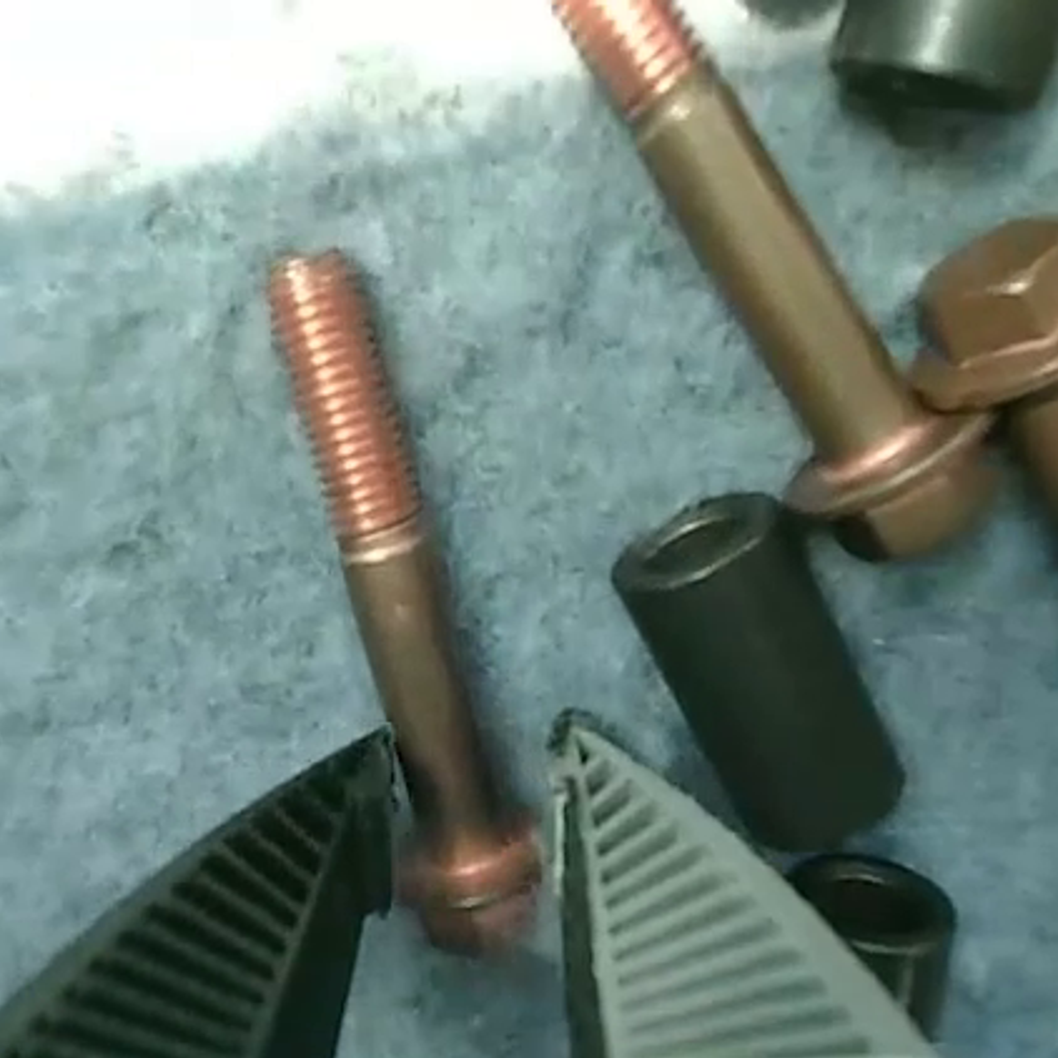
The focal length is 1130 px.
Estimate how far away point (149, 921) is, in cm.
9.8
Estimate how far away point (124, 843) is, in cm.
13.4
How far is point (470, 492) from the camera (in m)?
0.119
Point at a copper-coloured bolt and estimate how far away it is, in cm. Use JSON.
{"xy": [472, 866], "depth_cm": 11.9}
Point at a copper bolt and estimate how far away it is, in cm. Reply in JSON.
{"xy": [1024, 312], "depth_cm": 9.8}
